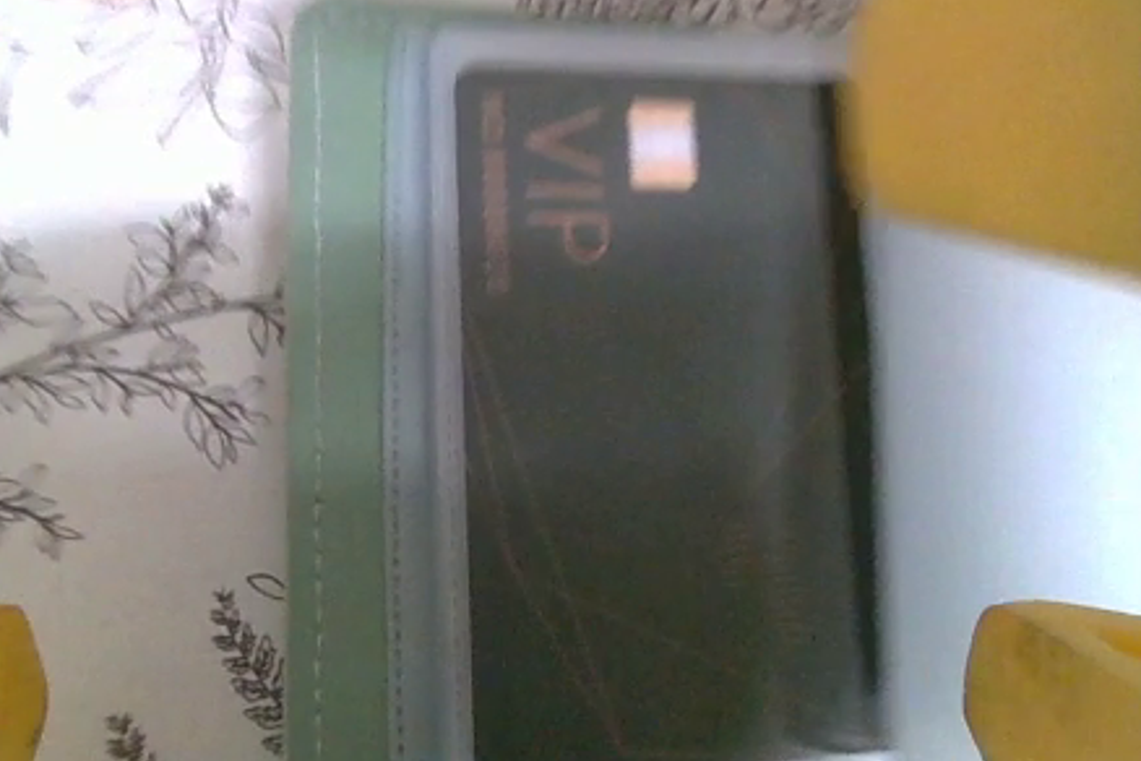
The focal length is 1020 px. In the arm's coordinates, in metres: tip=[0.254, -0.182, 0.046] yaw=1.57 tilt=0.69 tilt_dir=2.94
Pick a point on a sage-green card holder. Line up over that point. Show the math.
Sage-green card holder: pixel (371, 702)
Going straight down, the gripper lands at: (505, 617)
Gap right in the image: about -0.015 m
Gap up in the image: about -0.009 m
Image right, in the arm's axes = (cos(yaw), sin(yaw)) = (cos(1.57), sin(1.57)) = (0.001, 1.000)
Image up, in the arm's axes = (-sin(yaw), cos(yaw)) = (-1.000, 0.001)
Move = gap right * image right + gap up * image up = -0.015 * (0.001, 1.000) + (-0.009) * (-1.000, 0.001) = (0.009, -0.015) m
New position = tip + move = (0.254, -0.182) + (0.009, -0.015) = (0.263, -0.197) m
Length of the move = sqrt(0.009^2 + (-0.015)^2) = 0.017 m
Lined up before moving (within 0.02 m)? 0.017 < 0.02, so yes
